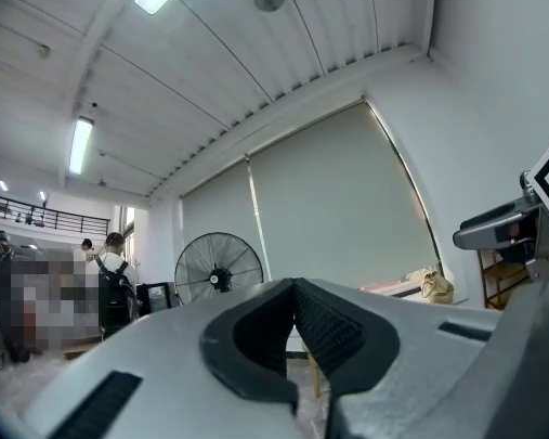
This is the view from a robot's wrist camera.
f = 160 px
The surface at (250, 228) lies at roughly 6.8 ft from the camera.
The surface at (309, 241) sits 5.5 ft from the camera.
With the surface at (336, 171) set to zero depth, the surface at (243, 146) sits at 1.6 ft.
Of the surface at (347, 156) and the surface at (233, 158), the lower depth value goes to the surface at (347, 156).
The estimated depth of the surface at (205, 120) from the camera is 5.9 ft.
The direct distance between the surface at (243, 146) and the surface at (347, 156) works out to 4.5 ft.
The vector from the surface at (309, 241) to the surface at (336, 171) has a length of 2.6 ft.
